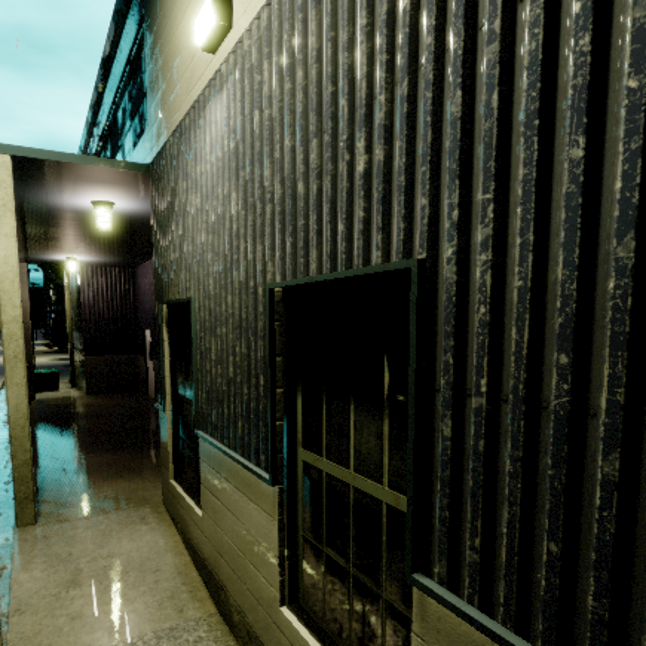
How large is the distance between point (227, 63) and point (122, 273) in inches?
619

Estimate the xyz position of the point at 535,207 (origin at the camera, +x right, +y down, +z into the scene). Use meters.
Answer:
(0.73, -0.39, 1.78)

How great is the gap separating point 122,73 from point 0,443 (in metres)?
9.57

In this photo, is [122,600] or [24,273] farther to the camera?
[24,273]

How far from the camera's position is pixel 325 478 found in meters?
3.22

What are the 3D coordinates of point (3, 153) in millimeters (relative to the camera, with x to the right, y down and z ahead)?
(-4028, -2096, 5973)

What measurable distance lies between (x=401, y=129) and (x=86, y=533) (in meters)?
6.26

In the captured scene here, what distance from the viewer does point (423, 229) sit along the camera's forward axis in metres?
2.24

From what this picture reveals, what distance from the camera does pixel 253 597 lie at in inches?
156

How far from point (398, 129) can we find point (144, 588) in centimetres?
532

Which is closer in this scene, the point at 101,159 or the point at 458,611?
the point at 458,611

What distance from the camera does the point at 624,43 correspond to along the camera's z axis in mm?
1560

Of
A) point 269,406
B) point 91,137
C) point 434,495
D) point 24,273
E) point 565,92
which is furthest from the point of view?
point 24,273

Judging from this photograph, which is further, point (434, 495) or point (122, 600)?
point (122, 600)

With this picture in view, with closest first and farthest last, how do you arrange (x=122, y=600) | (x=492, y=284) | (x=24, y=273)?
(x=492, y=284) < (x=122, y=600) < (x=24, y=273)

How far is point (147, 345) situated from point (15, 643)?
14.0m

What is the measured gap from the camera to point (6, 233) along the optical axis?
5.97 metres

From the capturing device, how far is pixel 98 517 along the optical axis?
249 inches

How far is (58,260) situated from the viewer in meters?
15.9

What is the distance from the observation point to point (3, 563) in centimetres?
566

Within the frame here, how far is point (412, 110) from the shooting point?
7.61 feet

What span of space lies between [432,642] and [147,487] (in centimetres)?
654

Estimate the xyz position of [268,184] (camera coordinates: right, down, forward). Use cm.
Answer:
(-42, -99, 361)
